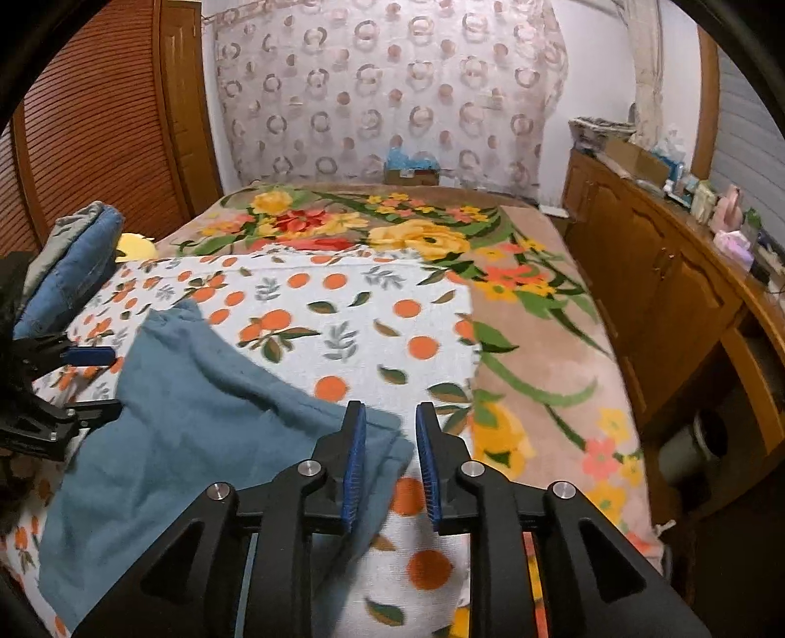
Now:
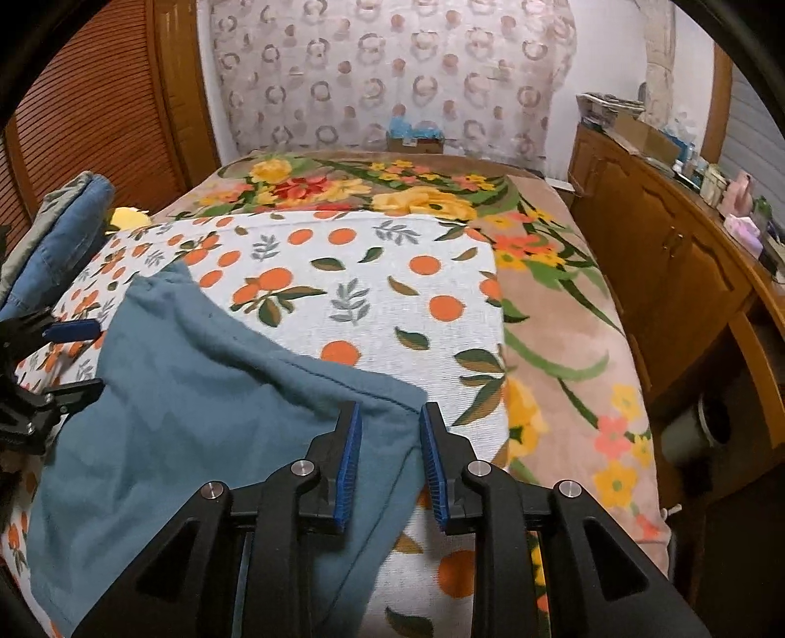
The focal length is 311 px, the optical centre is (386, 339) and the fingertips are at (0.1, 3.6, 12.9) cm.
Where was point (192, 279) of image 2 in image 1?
[202, 317]
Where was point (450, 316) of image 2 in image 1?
[426, 355]
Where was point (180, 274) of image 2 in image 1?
[191, 311]
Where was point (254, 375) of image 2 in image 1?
[257, 404]
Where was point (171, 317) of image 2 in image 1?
[185, 352]
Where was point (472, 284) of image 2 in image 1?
[447, 326]
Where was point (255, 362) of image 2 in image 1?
[259, 393]
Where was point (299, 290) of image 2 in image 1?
[297, 331]
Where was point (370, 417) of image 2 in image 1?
[368, 427]
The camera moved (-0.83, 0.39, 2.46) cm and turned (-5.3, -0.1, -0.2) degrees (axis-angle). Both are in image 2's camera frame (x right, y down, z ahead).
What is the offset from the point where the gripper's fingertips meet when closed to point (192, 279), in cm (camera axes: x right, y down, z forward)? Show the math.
In image 1: (202, 317)
Lens distortion: too large to triangulate
Depth by eye ≈ 17.9 cm
Right of the camera ≈ -13.3 cm
Down from the camera ≈ -4.1 cm
Offset = (right, down, depth) - fingertips = (-13.3, -4.1, 17.9) - (0.1, 3.6, 12.9) = (-13.4, -7.7, 5.0) cm
Would closing now pinch that exact spot? no
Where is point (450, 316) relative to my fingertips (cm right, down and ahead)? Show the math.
In image 1: (426, 355)
Lens distortion: small
With the camera's turn undone = (426, 355) rotated by (5.3, 0.1, 0.2) degrees = (427, 326)
Shift in x = 427 - 450 = -23 px
Pixels from centre = 427 - 386 = 41 px
Depth = (focal length * move right - pixels from centre * move ahead) / shift = (311 * (-0.83) - 41 * 2.46) / (-23) = (-258.13 - 100.86) / (-23) = -358.99 / (-23) = 15.6 cm
Right of the camera = (x - centre x) * depth / focal length = (450 - 386) * 15.6 / 311 = 3.2 cm
Down from the camera = (y - centre y) * depth / focal length = (316 - 339) * 15.6 / 311 = -1.2 cm
Offset = (right, down, depth) - fingertips = (3.2, -1.2, 15.6) - (0.1, 3.6, 12.9) = (3.1, -4.8, 2.7) cm
Would closing now pinch that exact spot? no
